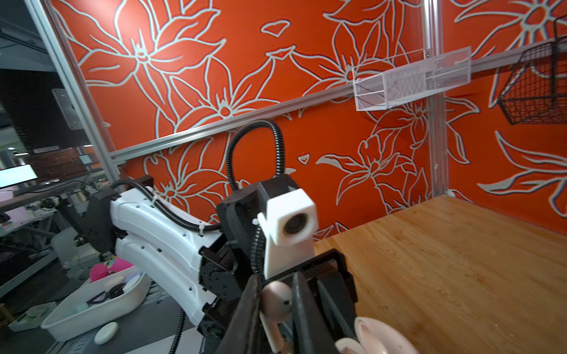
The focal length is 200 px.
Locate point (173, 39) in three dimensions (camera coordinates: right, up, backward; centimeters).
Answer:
(-27.7, 33.1, -52.8)

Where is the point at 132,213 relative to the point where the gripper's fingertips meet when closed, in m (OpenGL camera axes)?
(-0.225, -0.008, -0.211)

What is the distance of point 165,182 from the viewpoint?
59.4cm

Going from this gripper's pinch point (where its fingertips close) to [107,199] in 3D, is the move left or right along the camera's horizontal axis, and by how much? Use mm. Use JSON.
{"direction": "left", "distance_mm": 265}

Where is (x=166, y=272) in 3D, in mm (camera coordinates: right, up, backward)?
(-179, -150, -319)

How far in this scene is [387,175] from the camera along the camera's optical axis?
2.401 ft

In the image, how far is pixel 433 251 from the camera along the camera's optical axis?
20.12 inches

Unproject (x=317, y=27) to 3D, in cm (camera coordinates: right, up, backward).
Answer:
(11.9, 39.6, -58.0)

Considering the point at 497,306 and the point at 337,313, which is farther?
the point at 497,306

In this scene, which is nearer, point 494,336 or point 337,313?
point 337,313

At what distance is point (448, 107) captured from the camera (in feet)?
2.177

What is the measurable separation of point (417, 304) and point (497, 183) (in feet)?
1.540

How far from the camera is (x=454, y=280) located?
42.8cm

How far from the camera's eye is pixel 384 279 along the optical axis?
1.551ft

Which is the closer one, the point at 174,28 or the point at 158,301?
the point at 174,28

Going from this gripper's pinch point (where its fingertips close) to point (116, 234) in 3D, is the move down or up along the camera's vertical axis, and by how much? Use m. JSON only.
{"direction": "down", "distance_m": 0.044}

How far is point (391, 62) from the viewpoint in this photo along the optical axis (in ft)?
2.104

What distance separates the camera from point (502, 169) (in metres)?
0.566

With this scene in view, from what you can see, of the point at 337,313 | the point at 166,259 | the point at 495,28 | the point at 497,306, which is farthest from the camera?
the point at 495,28

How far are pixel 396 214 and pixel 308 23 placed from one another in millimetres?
643

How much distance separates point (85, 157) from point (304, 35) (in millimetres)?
780

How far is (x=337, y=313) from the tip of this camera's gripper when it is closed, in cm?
8.0

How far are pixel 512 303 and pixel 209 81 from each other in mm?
798

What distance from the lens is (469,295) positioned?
1.285 feet

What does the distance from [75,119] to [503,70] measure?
1.212m

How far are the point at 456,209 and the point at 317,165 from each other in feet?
1.531

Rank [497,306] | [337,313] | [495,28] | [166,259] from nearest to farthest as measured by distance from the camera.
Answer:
[337,313] → [166,259] → [497,306] → [495,28]
